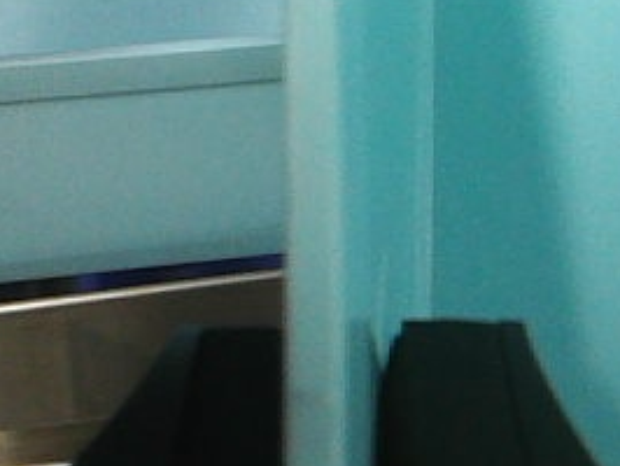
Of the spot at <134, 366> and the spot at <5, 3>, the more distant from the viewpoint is the spot at <5, 3>.
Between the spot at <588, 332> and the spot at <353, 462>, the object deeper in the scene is the spot at <588, 332>.
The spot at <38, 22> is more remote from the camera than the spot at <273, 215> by 7.9 cm.
